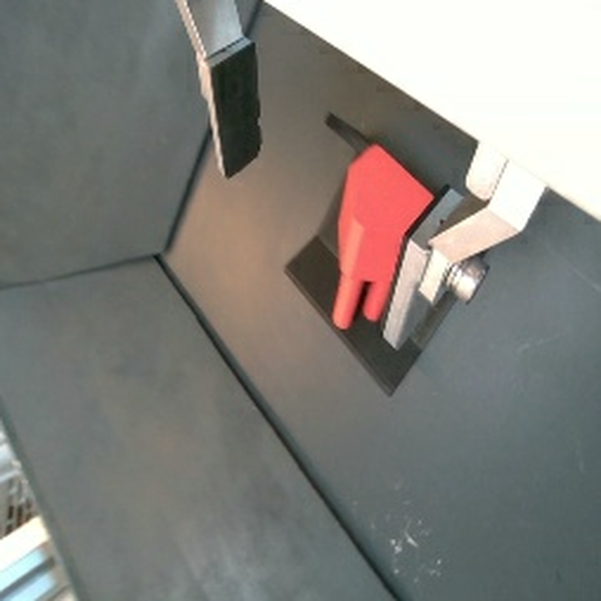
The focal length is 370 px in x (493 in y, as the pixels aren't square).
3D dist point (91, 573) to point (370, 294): 31.2 cm.
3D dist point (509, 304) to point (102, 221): 41.1 cm.
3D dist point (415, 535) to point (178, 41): 40.6 cm.
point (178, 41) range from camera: 35.1 cm.
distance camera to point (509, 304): 27.2 cm.
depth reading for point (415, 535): 32.2 cm.
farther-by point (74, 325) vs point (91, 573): 8.6 cm.
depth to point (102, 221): 41.5 cm.
